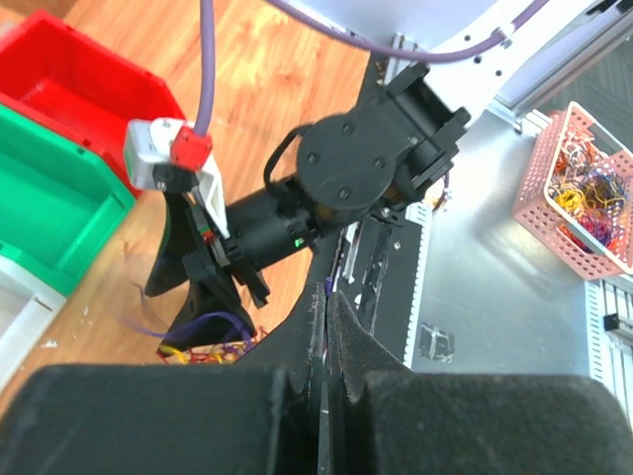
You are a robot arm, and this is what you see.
Question: Range to the surface at (327, 160)? I need it in centimetres.
Answer: 24.2

Question: The surface at (558, 191) vs the surface at (263, 142): is the first one farther from the camera?
Answer: yes

Question: If you measured straight from the surface at (604, 361) to the surface at (472, 321) with a ruler, what would you get? I need it in centimetres.
Answer: 28.4

Question: Given 90 cm, is the surface at (44, 237) nearer the camera than that?
Answer: yes

Question: Depth comparison between the surface at (604, 361) and the surface at (432, 72): which is farther?
Answer: surface at (604, 361)

Question: I'm checking: the surface at (472, 321) further than 30 cm from the camera?
Answer: yes

Question: Find the real distance, not the image one, between the surface at (327, 160) and the surface at (558, 191). I need it in centimetres.
Answer: 63.7

